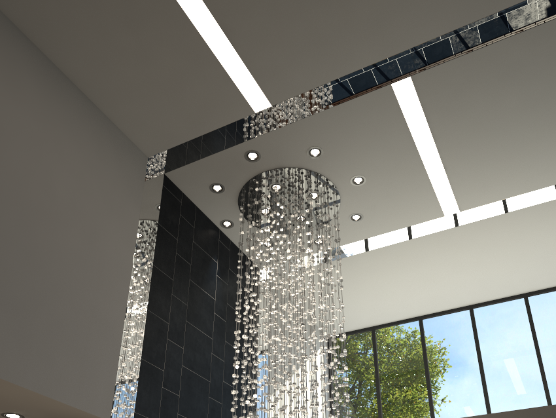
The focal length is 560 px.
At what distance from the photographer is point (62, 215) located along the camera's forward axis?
5189 millimetres

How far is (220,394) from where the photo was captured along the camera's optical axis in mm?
6514

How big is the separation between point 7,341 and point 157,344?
5.95 feet

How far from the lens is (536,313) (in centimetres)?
883

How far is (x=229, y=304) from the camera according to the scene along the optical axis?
24.3 feet

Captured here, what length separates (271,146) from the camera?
6.62m

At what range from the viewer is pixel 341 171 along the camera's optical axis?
6.93m

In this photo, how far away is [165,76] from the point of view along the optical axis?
591 cm

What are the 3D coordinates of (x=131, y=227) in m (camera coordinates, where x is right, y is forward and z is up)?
(-1.54, 6.05, -0.20)

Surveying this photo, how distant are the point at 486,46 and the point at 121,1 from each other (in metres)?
3.30

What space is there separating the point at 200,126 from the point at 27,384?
10.9 ft

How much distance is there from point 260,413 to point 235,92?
403 cm

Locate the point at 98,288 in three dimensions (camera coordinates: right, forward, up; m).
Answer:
(-1.68, 5.27, -0.74)

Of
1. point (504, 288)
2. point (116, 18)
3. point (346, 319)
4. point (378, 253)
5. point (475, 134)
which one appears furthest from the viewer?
point (346, 319)

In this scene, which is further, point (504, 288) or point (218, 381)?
point (504, 288)

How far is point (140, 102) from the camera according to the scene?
6.16m

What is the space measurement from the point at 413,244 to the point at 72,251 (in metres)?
4.77

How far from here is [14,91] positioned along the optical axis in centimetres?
520

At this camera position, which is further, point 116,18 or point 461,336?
point 461,336

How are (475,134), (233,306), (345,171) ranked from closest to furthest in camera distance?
(475,134) < (345,171) < (233,306)

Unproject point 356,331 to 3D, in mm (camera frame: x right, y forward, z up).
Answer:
(1439, 10146, -2214)

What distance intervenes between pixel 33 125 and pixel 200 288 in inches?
103

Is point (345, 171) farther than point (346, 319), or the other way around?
point (346, 319)
